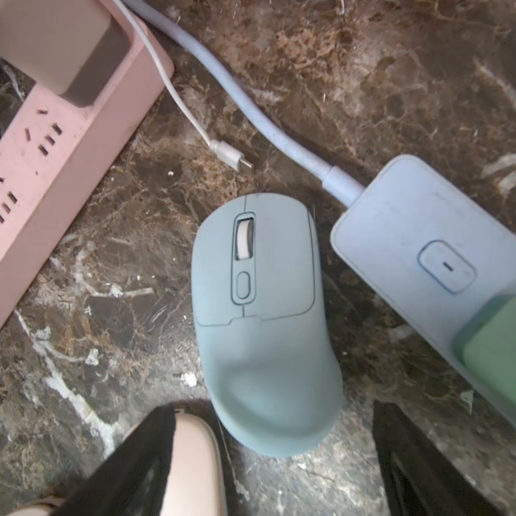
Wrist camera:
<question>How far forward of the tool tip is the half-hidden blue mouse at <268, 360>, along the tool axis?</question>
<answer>17 millimetres</answer>
